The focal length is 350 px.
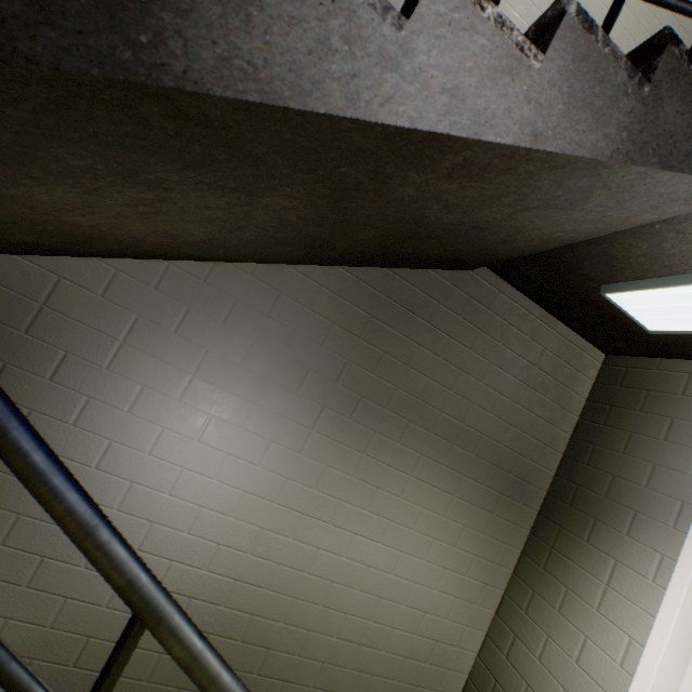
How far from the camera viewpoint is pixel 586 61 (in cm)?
84

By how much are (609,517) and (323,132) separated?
2929 millimetres

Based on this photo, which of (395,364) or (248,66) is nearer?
(248,66)

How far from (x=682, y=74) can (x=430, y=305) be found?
1590mm

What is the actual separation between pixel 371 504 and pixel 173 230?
2.01 m

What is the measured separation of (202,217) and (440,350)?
1779mm

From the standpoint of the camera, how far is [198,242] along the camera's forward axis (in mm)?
1570

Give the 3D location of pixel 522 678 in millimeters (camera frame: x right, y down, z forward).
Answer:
(1190, 2237, 2328)

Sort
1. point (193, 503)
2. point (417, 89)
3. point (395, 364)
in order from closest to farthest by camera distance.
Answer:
point (417, 89) < point (193, 503) < point (395, 364)

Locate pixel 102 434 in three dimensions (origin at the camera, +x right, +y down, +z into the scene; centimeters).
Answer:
(-132, 48, 187)

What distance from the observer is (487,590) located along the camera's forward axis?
2666 mm

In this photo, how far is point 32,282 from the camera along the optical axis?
1.75 meters

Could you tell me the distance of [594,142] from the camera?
33.6 inches

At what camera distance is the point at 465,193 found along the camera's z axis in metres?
1.05

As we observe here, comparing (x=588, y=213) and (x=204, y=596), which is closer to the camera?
(x=588, y=213)

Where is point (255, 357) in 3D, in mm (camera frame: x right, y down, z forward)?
(-545, 69, 2090)

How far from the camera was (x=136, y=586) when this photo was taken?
0.52 meters

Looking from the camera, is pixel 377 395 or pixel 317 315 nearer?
pixel 317 315

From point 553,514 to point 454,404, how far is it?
3.94 feet

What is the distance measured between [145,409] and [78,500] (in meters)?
1.61

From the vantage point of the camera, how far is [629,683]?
1881 millimetres

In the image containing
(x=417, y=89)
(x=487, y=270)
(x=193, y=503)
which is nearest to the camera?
(x=417, y=89)

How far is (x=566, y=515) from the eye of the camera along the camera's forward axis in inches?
102
